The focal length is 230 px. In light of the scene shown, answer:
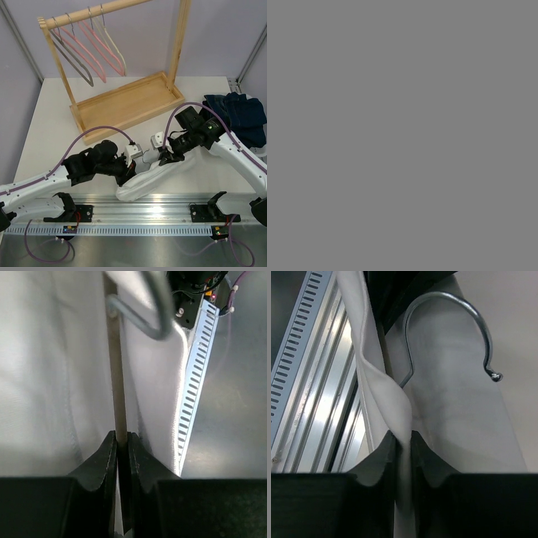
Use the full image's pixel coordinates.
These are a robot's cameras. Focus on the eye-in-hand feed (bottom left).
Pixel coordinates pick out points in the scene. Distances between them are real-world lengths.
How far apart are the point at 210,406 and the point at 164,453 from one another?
1.009 feet

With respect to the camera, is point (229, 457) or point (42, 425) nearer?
point (42, 425)

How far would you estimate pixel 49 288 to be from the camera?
273 mm

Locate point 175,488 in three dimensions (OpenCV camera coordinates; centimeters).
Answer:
(0.6, 1.3, 3.6)

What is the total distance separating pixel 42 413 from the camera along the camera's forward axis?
26.3 centimetres

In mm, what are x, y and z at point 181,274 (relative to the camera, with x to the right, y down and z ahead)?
(74, -202, 357)

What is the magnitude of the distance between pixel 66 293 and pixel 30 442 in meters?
0.186

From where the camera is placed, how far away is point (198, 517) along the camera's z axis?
31 mm

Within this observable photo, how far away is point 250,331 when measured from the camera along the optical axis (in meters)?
0.450

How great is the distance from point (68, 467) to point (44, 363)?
0.422 ft

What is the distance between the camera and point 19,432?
0.250 metres

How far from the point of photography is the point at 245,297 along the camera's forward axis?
0.455 meters

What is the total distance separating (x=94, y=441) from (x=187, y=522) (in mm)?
267

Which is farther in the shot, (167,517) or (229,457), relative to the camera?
(229,457)

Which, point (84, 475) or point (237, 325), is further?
point (237, 325)

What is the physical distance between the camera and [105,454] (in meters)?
0.100

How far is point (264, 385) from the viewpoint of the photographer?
0.451 metres
